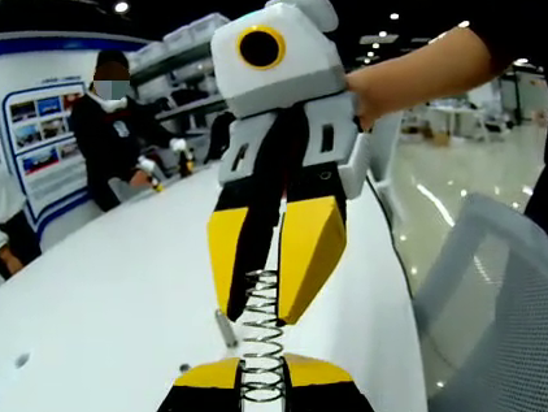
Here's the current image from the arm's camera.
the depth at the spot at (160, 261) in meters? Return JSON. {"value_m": 0.566}
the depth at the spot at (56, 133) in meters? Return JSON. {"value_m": 1.819}
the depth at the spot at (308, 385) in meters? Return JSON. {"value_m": 0.073}
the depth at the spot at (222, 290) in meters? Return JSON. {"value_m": 0.102}
